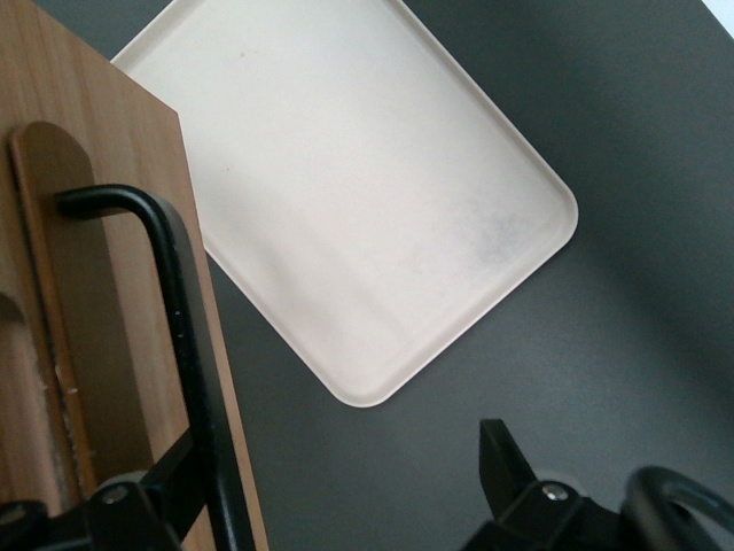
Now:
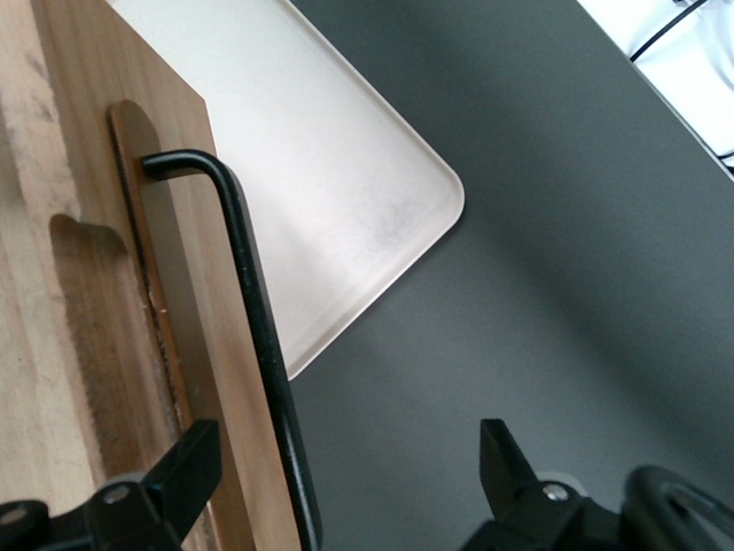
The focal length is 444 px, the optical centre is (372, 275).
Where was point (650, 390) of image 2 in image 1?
out of view
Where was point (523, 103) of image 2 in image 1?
[643, 117]
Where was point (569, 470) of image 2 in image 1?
hidden
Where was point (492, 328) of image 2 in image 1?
[598, 356]
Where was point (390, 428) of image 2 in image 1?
hidden
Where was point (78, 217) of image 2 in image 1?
moved
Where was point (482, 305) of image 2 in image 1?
[588, 331]
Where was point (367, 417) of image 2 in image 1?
[458, 445]
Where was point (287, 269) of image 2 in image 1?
[380, 284]
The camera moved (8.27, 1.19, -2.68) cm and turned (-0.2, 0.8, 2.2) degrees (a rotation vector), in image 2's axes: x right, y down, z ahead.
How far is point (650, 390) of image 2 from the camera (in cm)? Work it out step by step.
In image 1: out of view, so can't triangulate
Depth by eye ~ 41.5 cm
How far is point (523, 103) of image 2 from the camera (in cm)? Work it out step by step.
In image 1: (643, 117)
Lens distortion: small
Without the rotation = (643, 117) rotated by (0.2, -0.8, -2.2) degrees = (629, 106)
Parallax in x = 629 - 523 = 106 px
Pixels from centre = 629 - 372 = 257 px
Depth = (focal length * move right - pixels from centre * move ahead) / parallax = (444 * 8.27 - 257 * (-2.68)) / 106 = (3671.88 - (-688.76)) / 106 = 4360.64 / 106 = 41.1 cm
